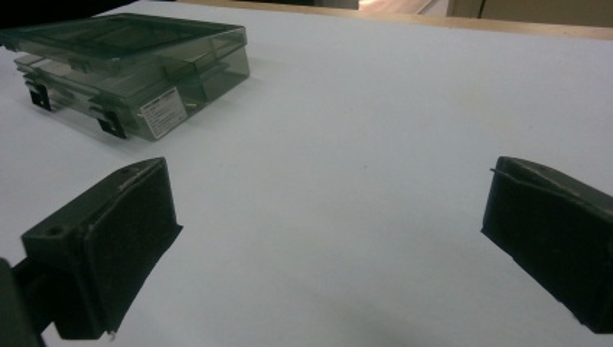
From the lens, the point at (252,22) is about 45.2 cm away.
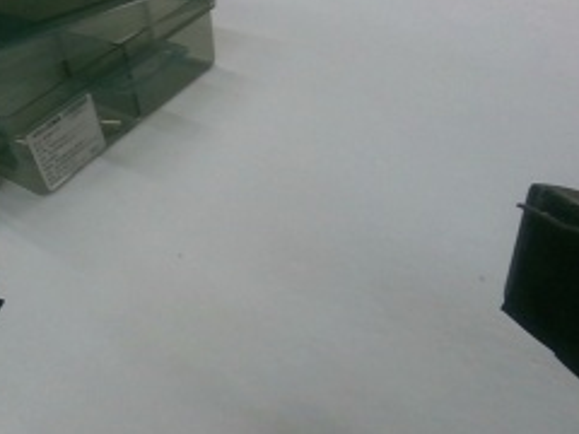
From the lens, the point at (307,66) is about 27.9 cm away.
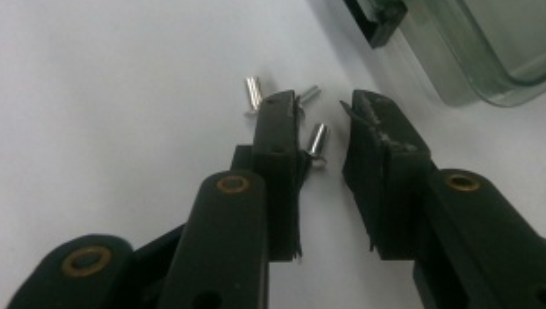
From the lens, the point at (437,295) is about 6.6 cm away.
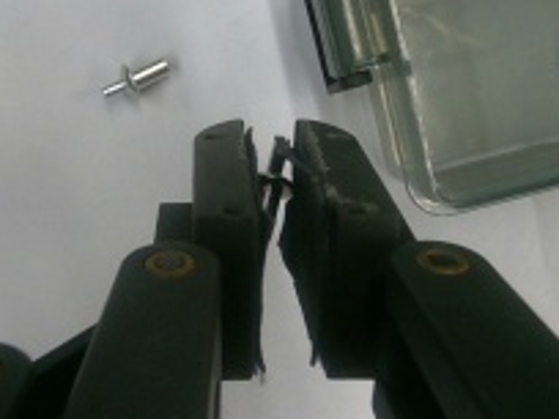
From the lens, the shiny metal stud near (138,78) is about 14.3 cm away.
